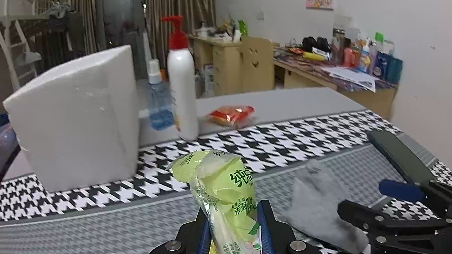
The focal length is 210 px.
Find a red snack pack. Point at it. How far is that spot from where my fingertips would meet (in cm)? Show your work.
Where the fingertips would meet: pixel (234, 206), depth: about 13.1 cm
Red snack pack: pixel (228, 115), depth: about 36.8 cm
Ahead = object depth - fingertip depth = 36.8 - 13.1 = 23.7 cm
Right of the fingertips: about -1.1 cm
Down from the fingertips: about -10.2 cm
Total distance = sqrt(ahead^2 + right^2 + down^2) = sqrt(23.7^2 + (-1.1)^2 + (-10.2)^2) = 25.8 cm
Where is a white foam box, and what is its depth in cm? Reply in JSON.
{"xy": [74, 121], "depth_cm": 18.6}
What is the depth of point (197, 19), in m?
3.041
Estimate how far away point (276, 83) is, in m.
1.058
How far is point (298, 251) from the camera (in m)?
0.074
